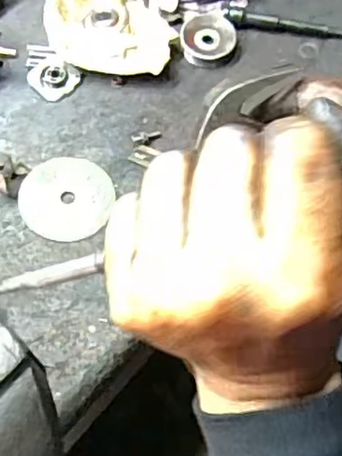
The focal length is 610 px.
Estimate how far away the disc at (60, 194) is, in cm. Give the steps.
Endpoints: (17, 198), (116, 198)
Real span ~ 10.9 cm
Span in the image = 116 - 17 = 99 px
Distance from the camera = focal length * real span / span in the image = 610 * 10.9 / 99 = 67.2 cm
